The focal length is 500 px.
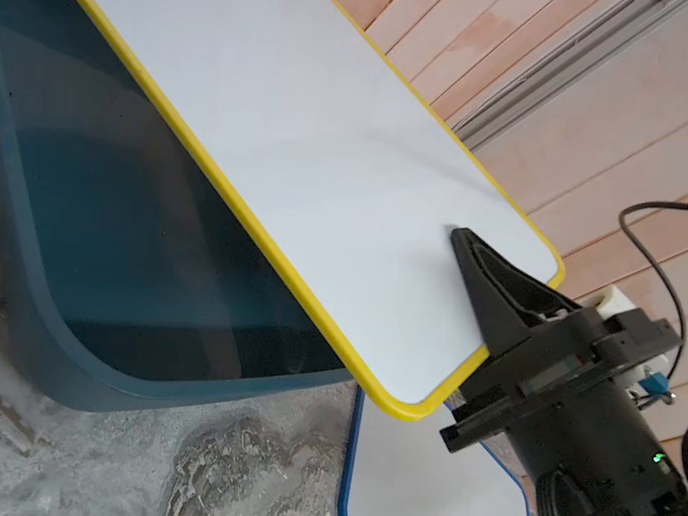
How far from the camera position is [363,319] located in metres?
0.215

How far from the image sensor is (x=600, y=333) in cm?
22.5

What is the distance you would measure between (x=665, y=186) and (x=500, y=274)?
51.3 centimetres

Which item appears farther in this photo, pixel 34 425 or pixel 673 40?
pixel 673 40

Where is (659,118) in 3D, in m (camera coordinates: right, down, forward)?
(0.366, -0.147, 0.702)

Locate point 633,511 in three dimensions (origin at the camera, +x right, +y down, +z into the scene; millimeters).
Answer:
(114, 97, 212)

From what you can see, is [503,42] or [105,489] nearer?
[105,489]

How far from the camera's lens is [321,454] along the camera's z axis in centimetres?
36.4

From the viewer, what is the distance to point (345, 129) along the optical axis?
0.298 m

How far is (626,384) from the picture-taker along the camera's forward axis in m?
0.223

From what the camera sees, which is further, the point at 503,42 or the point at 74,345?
the point at 503,42

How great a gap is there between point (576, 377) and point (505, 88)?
0.633 meters

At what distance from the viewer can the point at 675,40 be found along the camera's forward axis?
2.300ft

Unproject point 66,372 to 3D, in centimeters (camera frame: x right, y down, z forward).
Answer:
(-11.4, 4.4, 18.8)

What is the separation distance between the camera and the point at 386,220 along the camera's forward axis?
266 mm

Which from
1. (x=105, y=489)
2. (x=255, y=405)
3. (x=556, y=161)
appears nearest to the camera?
(x=105, y=489)

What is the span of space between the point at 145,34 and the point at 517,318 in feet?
0.711

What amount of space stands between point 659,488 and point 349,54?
285 mm

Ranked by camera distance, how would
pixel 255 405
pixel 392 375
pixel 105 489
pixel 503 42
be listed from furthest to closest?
pixel 503 42
pixel 255 405
pixel 105 489
pixel 392 375

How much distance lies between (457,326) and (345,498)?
7.06 inches

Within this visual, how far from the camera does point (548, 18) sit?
69.6 centimetres

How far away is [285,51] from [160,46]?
0.280ft

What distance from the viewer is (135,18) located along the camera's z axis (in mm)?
254
